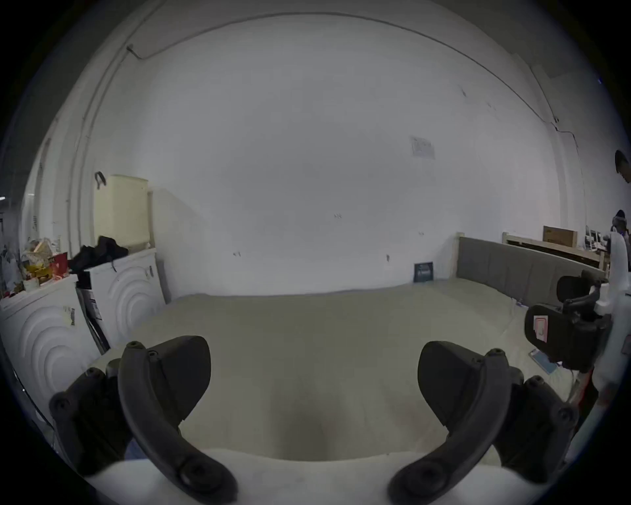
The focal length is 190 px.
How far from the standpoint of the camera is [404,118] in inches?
40.32

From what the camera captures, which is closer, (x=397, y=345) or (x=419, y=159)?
(x=397, y=345)

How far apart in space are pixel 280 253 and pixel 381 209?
70.5 cm

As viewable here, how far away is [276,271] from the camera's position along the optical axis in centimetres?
116.2

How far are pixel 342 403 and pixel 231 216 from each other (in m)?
1.113

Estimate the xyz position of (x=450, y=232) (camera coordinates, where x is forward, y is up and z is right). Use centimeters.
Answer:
(119.0, 16.3, 103.7)

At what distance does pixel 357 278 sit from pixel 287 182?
75.7 cm

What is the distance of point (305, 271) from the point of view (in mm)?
1172

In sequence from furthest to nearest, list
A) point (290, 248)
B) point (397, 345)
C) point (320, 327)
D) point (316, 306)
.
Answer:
1. point (290, 248)
2. point (316, 306)
3. point (320, 327)
4. point (397, 345)

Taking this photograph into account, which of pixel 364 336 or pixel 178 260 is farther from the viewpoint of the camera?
pixel 178 260

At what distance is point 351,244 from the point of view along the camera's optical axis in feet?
3.811

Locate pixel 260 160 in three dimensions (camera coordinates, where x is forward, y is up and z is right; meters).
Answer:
(1.036, 0.577, -0.344)

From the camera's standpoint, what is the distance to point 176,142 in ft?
3.107

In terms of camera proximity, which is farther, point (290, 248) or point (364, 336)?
point (290, 248)

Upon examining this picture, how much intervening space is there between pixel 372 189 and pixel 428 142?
2.070 feet

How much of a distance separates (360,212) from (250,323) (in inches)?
34.76

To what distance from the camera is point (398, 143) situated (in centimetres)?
106.1

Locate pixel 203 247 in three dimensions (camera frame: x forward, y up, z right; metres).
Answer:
(1.103, 0.040, -0.753)

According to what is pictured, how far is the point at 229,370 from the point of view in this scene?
0.473m

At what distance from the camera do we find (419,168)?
1.098 meters

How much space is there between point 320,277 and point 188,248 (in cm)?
93.6

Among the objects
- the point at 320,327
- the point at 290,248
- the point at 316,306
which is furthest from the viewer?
the point at 290,248

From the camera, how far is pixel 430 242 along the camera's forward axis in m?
1.194
